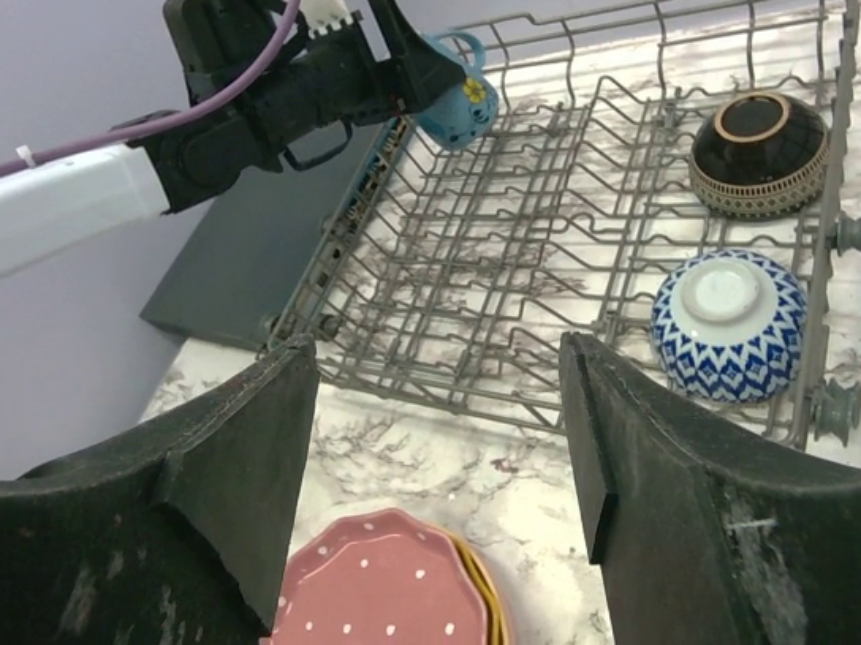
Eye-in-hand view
**Would you need to slide right to line up with the pink dotted plate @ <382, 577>?
A) No
B) Yes**
A

**Would you need to slide right to line up with the blue patterned bowl @ <730, 312>?
A) Yes
B) No**
A

**After going 0.29 metres forward, am I still short of the blue patterned bowl @ <730, 312>?
A) No
B) Yes**
A

**Moving forward 0.018 metres along where it's aimed, does the hand stay short of the pink dotted plate?
A) Yes
B) No**
A

